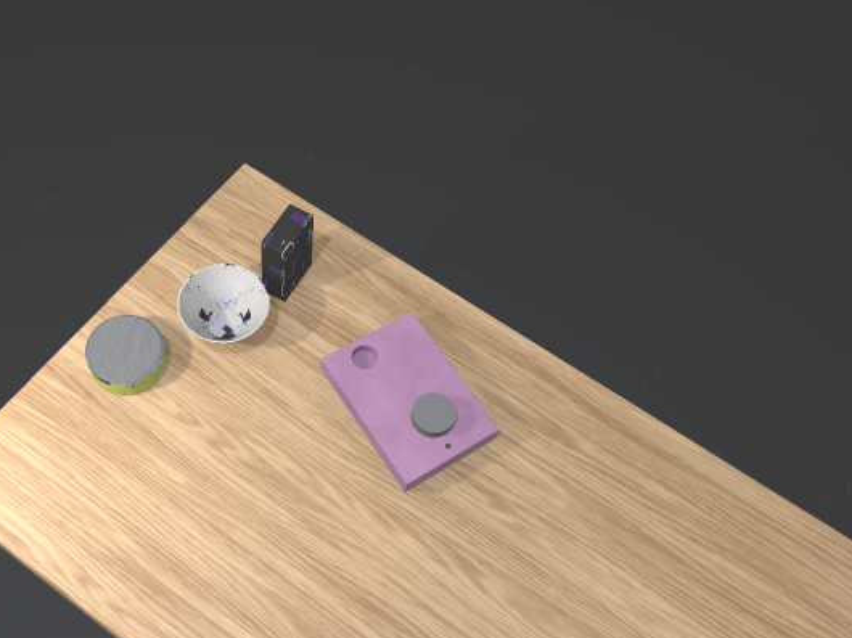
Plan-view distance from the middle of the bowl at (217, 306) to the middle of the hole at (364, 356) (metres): 0.16
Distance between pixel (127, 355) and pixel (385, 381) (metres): 0.28
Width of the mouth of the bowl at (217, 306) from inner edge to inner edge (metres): 0.10
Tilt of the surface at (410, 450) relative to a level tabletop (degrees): 0
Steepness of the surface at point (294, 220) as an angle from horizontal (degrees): 1
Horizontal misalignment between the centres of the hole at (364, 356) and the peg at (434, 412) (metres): 0.10
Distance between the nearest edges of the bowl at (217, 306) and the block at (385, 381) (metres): 0.08
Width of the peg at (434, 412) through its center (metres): 0.05
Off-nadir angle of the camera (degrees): 30
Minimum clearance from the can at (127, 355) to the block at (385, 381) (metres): 0.17
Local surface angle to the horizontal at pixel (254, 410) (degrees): 0
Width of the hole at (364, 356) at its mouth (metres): 0.03
